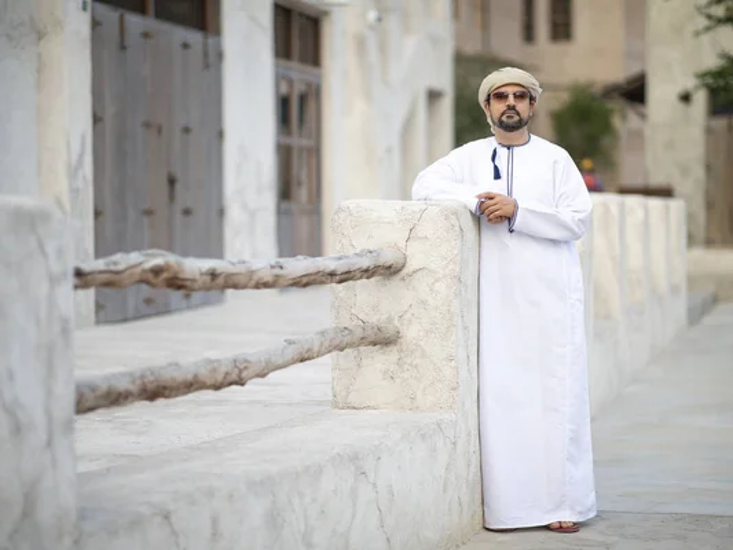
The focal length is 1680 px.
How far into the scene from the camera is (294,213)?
54.9 ft

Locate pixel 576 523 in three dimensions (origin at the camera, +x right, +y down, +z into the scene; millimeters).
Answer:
(750, 885, 5972)

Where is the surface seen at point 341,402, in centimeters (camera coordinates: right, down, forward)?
(-8, 43, 565)

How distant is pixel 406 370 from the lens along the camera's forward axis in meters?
5.59

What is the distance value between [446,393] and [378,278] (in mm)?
449

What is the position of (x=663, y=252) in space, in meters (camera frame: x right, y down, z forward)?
(2.48, -0.19, 14.00)

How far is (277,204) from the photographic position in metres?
16.2

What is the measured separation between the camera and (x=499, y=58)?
44183 millimetres

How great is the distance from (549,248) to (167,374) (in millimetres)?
2213

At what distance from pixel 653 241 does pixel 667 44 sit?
1509cm

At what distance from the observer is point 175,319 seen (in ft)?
40.4

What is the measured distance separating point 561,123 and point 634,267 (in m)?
31.6

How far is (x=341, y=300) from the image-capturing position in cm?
563

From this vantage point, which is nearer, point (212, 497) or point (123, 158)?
point (212, 497)

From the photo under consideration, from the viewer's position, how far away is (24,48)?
1067 centimetres

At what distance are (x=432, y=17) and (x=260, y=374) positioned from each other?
17.1m

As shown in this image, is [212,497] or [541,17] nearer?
[212,497]

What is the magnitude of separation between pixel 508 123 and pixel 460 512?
1371mm

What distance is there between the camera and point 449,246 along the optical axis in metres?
5.57

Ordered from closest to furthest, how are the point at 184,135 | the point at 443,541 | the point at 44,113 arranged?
the point at 443,541 < the point at 44,113 < the point at 184,135

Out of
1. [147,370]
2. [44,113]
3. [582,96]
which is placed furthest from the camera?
[582,96]

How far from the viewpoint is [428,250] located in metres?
5.58

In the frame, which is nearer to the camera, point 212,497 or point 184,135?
point 212,497
